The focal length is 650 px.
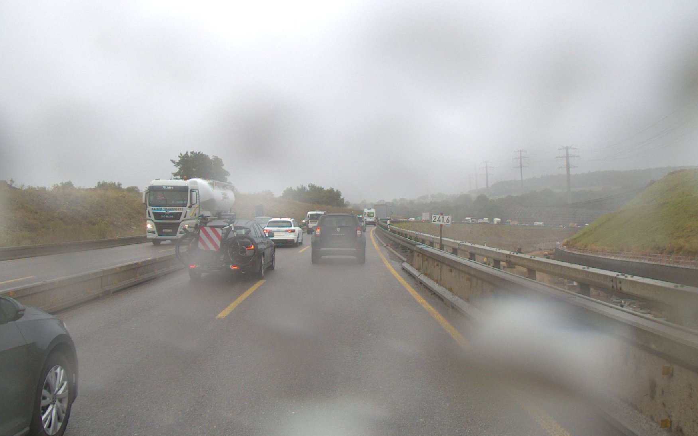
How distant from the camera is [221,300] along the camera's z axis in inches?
560

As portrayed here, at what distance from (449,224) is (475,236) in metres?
0.75

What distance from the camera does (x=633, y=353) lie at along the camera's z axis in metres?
4.72

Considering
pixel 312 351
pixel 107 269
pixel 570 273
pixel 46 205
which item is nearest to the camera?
pixel 570 273

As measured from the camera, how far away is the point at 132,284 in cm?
1380

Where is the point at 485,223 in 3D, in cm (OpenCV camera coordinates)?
(352, 12, 1663)

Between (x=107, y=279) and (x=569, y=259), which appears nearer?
(x=569, y=259)

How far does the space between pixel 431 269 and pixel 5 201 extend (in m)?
10.2

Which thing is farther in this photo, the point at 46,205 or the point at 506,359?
the point at 46,205

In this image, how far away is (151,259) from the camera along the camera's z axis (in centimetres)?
1385

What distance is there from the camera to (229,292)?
1417 cm

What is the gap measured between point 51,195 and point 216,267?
139 ft

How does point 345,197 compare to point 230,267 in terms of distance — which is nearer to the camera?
point 230,267

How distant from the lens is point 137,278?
45.4ft

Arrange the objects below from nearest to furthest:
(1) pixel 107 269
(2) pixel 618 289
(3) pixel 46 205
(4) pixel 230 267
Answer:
(2) pixel 618 289
(1) pixel 107 269
(4) pixel 230 267
(3) pixel 46 205

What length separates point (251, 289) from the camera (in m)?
14.2

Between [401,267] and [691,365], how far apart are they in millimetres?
12992

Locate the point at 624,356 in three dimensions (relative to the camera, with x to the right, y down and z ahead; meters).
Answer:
(2.07, 0.99, 4.88)

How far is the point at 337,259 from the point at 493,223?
5.69 metres

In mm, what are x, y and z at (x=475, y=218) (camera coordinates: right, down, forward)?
(3290, 16, 16787)

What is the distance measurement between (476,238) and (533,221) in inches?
59.4

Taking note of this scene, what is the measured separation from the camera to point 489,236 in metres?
16.7

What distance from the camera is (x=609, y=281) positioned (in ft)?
22.0
